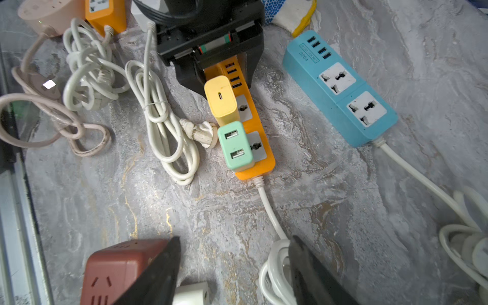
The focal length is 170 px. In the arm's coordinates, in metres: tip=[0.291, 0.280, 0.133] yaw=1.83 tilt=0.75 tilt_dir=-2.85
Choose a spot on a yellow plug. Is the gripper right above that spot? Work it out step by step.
Yellow plug: at (221, 97)
Spot straight below the gripper: (241, 224)
Offset right in the image ≈ -0.020 m
Offset up in the image ≈ 0.121 m
Image right, in the arm's axes = (cos(yaw), sin(yaw)) = (cos(1.83), sin(1.83)) = (-0.256, 0.967)
Image up, in the arm's axes = (-sin(yaw), cos(yaw)) = (-0.967, -0.256)
Move = offset right × image right + offset up × image up = -0.020 × (-0.256, 0.967) + 0.121 × (-0.967, -0.256) = (-0.112, -0.050) m
Goal = tip + move = (0.291, 0.280) + (-0.112, -0.050) = (0.179, 0.230) m
Length of the move = √((-0.112)² + (-0.050)²) = 0.123 m
Lined up (within 0.02 m)? 0.123 ≥ 0.02, so no
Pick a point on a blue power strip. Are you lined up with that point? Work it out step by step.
Blue power strip: at (354, 108)
Spot straight below the gripper: (241, 224)
Offset right in the image ≈ 0.139 m
Offset up in the image ≈ 0.126 m
Image right, in the arm's axes = (cos(yaw), sin(yaw)) = (cos(1.83), sin(1.83)) = (-0.256, 0.967)
Image up, in the arm's axes = (-sin(yaw), cos(yaw)) = (-0.967, -0.256)
Move = offset right × image right + offset up × image up = 0.139 × (-0.256, 0.967) + 0.126 × (-0.967, -0.256) = (-0.157, 0.102) m
Goal = tip + move = (0.291, 0.280) + (-0.157, 0.102) = (0.134, 0.382) m
Length of the move = √((-0.157)² + 0.102²) = 0.187 m
Lined up (within 0.02 m)? 0.187 ≥ 0.02, so no
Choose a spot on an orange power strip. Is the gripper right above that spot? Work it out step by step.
Orange power strip: at (227, 68)
Spot straight below the gripper: (241, 224)
Offset right in the image ≈ -0.017 m
Offset up in the image ≈ 0.179 m
Image right, in the arm's axes = (cos(yaw), sin(yaw)) = (cos(1.83), sin(1.83)) = (-0.256, 0.967)
Image up, in the arm's axes = (-sin(yaw), cos(yaw)) = (-0.967, -0.256)
Move = offset right × image right + offset up × image up = -0.017 × (-0.256, 0.967) + 0.179 × (-0.967, -0.256) = (-0.169, -0.062) m
Goal = tip + move = (0.291, 0.280) + (-0.169, -0.062) = (0.122, 0.218) m
Length of the move = √((-0.169)² + (-0.062)²) = 0.180 m
Lined up (within 0.02 m)? 0.180 ≥ 0.02, so no
